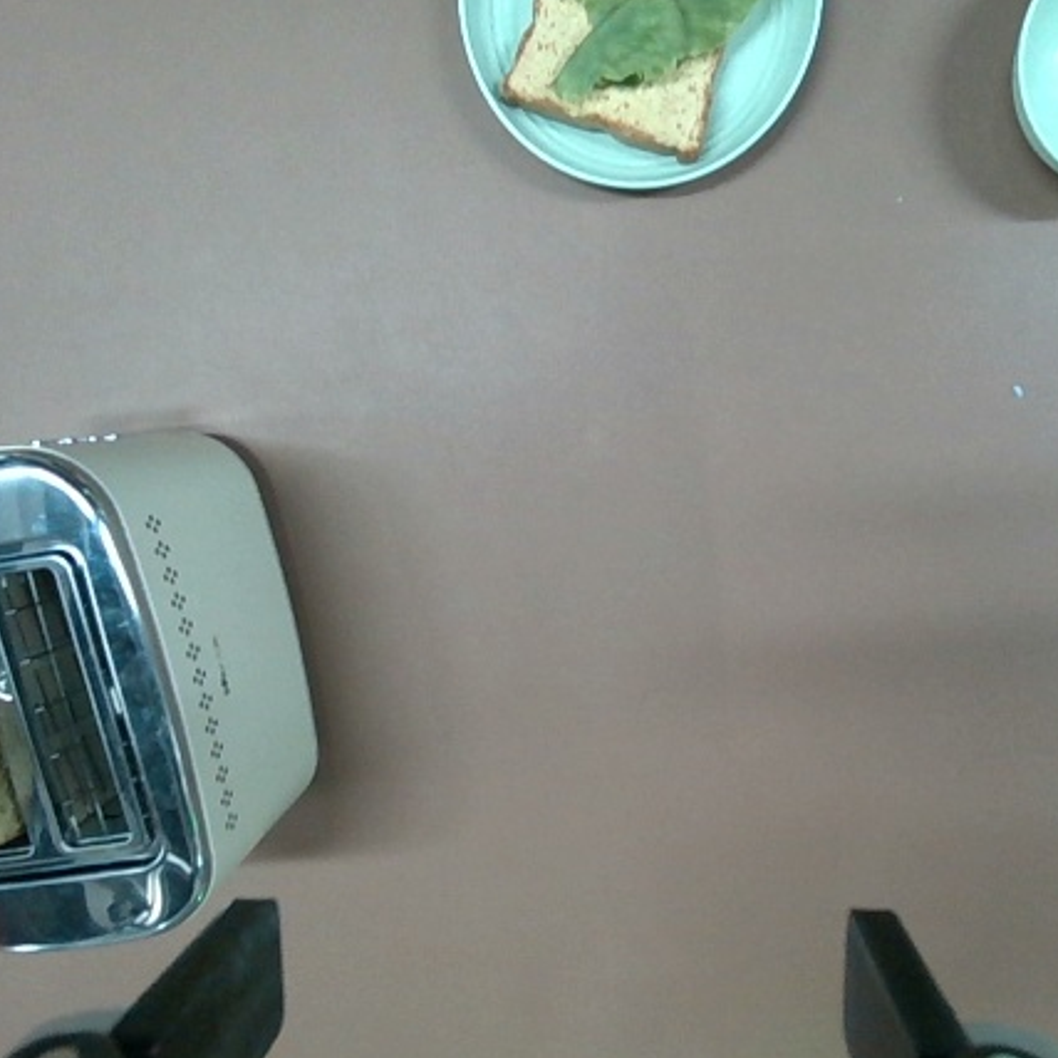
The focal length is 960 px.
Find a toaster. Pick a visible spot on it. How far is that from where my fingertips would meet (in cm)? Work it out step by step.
Where the fingertips would meet: at (564, 961), depth ≈ 16.4 cm
Toaster: at (107, 576), depth ≈ 43.9 cm
Ahead = object depth − fingertip depth = 43.9 − 16.4 = 27.5 cm
Right of the fingertips ≈ -22.7 cm
Down from the fingertips ≈ -7.2 cm
Total distance = √(ahead² + right² + down²) = √(27.5² + (-22.7)² + (-7.2)²) = 36.4 cm
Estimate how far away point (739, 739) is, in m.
0.627
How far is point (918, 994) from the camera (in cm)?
12.3
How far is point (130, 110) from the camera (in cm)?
56.2
